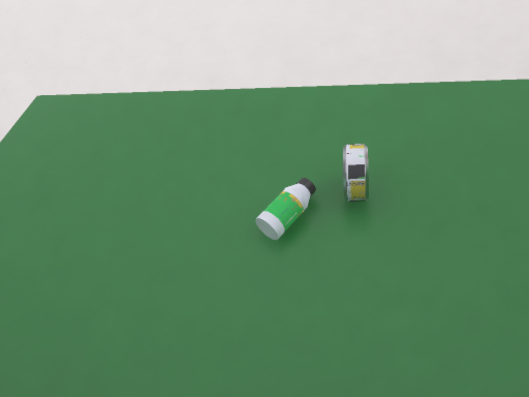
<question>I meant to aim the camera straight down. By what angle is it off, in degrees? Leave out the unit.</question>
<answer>41</answer>
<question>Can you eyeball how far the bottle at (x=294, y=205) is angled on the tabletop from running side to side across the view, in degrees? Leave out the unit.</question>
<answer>49</answer>
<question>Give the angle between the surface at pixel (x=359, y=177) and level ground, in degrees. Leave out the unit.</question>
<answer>51</answer>
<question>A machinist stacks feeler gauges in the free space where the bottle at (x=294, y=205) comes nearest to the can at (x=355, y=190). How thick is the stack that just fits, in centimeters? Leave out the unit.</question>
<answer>4</answer>
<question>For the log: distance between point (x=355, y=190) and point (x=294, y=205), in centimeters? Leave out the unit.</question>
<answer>9</answer>
